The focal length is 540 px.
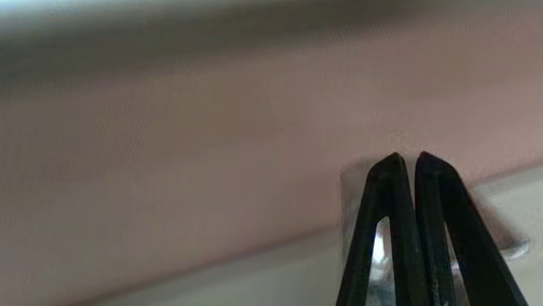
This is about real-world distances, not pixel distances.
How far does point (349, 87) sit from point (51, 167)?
0.446 feet

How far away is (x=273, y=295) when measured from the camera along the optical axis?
310 millimetres

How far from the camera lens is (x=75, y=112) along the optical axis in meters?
0.23

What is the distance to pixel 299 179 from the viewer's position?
0.936 ft

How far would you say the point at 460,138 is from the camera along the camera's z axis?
12.29 inches

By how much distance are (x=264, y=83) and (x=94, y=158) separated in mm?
79

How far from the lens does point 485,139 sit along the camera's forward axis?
319 mm

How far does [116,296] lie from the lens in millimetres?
285

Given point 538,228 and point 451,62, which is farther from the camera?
point 538,228

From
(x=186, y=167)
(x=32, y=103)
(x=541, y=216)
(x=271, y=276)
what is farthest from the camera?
(x=541, y=216)

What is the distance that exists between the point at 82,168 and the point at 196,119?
0.05m

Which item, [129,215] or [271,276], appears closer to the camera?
[129,215]

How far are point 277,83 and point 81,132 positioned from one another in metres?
0.08

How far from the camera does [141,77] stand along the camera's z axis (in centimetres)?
22.8

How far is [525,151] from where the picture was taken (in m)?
0.34

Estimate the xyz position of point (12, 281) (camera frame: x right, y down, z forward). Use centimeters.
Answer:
(-11.5, 5.8, 25.9)

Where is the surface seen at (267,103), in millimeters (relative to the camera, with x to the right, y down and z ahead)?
(0, -22, 255)

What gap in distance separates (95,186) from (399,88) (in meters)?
0.15

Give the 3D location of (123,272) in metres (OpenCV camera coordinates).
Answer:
(-0.072, 0.060, 0.278)

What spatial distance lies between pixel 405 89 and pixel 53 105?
0.533 ft

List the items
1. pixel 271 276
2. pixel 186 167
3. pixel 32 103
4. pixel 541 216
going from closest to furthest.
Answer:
pixel 32 103
pixel 186 167
pixel 271 276
pixel 541 216

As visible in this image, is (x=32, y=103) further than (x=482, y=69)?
No

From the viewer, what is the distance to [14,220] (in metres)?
0.24
